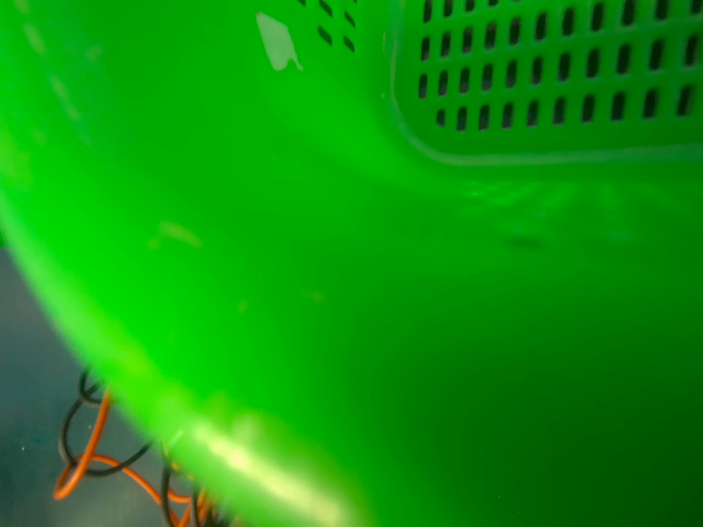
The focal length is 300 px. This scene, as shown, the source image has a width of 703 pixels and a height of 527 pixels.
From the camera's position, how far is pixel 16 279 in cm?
20.8

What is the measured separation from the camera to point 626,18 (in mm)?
81

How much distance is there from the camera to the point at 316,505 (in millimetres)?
28

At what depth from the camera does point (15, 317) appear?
0.211 meters

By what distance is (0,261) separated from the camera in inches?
8.52

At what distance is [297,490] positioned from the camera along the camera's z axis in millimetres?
29

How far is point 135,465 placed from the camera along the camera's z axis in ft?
0.547

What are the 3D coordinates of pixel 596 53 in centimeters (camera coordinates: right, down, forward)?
(6.5, -5.3, 8.2)

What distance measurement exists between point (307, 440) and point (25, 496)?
0.343 meters

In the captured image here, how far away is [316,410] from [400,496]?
1.1 cm

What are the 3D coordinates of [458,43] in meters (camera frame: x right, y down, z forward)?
(0.032, -0.063, 0.090)

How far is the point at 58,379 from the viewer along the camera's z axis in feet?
0.629

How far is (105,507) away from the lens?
179 mm

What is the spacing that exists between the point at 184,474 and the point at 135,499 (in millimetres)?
47

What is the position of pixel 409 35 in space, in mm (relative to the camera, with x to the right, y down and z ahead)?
(18, -68, 94)
